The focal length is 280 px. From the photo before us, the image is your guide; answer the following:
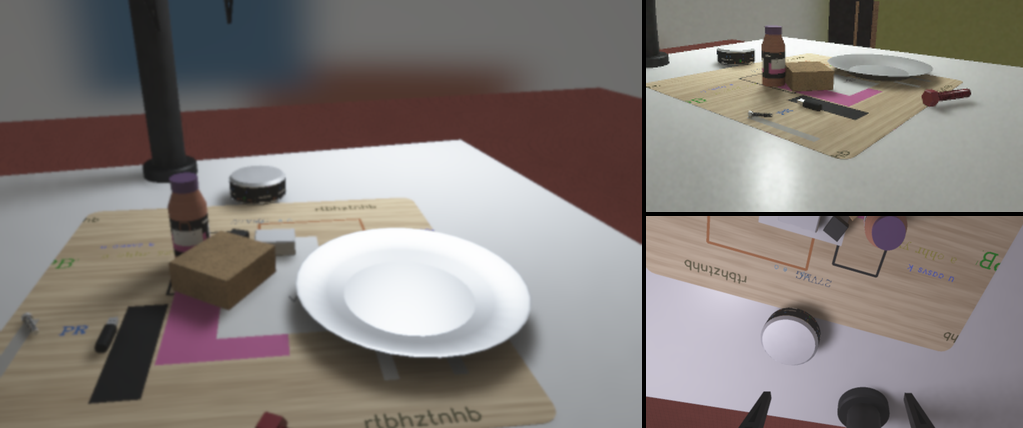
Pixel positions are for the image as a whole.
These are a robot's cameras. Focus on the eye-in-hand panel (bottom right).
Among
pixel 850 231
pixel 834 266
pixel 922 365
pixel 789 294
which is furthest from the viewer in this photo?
pixel 922 365

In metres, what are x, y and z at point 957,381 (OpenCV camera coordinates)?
(0.200, 0.097, 0.453)

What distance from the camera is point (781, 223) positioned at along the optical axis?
0.356 metres

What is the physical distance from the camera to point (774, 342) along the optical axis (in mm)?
401

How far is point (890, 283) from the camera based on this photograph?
0.382 m

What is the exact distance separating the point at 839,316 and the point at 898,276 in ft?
0.334

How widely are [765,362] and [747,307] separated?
101 millimetres

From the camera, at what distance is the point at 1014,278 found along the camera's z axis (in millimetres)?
366

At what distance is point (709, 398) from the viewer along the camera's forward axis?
1.694 feet

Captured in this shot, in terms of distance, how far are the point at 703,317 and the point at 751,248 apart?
0.142 metres

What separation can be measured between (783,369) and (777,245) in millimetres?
207

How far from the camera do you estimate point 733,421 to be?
1.767 meters

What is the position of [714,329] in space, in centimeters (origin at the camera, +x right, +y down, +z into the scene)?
(-19.1, 1.2, 44.2)

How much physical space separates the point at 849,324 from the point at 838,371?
0.090 m

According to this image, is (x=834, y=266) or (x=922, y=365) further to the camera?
(x=922, y=365)

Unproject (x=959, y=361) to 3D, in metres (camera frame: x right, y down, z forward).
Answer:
(0.196, 0.062, 0.435)

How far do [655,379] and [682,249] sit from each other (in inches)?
10.35

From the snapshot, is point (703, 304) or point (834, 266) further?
point (703, 304)

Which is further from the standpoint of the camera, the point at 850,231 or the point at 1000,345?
the point at 1000,345

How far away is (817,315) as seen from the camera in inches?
16.33

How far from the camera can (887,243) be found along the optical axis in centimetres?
25.5

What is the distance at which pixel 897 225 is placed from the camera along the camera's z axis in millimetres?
247

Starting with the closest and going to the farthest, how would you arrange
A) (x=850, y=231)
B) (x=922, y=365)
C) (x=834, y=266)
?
(x=850, y=231), (x=834, y=266), (x=922, y=365)
